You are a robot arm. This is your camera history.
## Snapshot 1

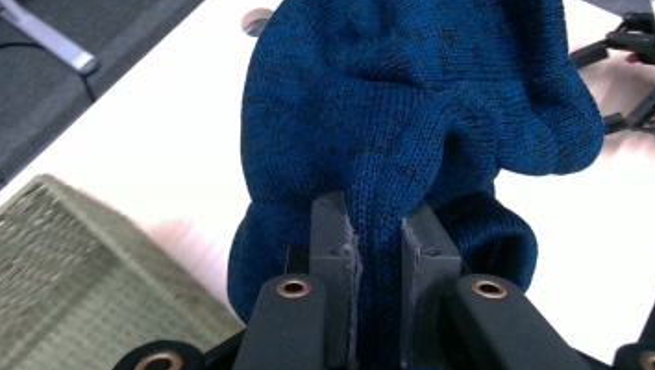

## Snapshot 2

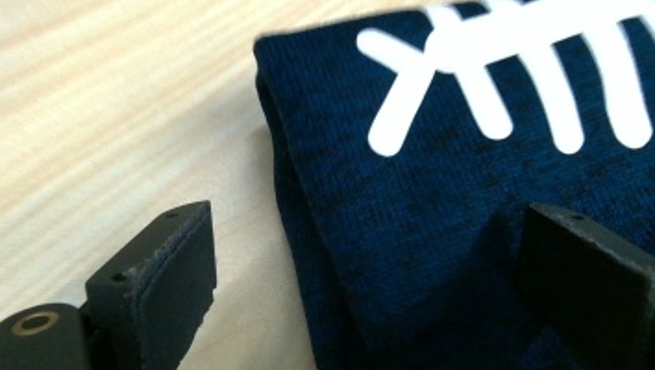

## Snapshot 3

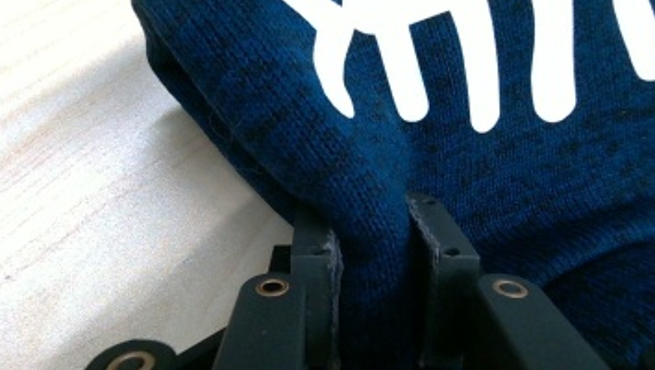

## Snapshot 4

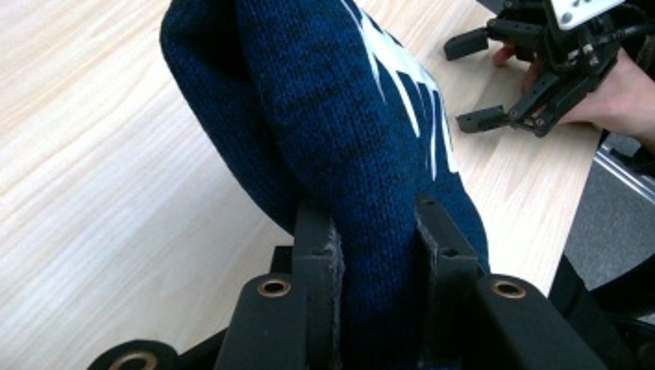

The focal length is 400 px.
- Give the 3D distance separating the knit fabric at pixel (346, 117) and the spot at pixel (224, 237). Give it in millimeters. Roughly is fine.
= 217
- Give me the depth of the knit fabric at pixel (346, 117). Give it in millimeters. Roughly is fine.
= 86
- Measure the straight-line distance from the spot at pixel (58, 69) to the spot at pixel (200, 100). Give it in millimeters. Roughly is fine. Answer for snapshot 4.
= 271
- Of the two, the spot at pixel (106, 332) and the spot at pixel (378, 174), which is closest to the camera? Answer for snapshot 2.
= spot at pixel (106, 332)
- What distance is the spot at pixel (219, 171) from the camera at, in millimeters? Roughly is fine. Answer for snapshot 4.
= 300
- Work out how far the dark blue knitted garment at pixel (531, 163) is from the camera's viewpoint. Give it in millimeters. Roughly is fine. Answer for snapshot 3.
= 102
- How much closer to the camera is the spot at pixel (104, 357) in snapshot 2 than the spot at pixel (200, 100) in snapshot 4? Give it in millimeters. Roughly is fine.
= 38
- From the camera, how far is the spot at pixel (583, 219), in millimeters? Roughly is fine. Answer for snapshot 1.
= 390
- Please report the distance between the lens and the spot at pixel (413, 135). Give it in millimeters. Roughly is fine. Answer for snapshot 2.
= 112
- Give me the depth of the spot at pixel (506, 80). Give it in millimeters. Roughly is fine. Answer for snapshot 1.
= 108
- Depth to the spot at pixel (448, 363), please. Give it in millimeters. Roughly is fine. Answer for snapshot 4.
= 82
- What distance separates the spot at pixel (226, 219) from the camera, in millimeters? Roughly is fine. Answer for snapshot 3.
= 111
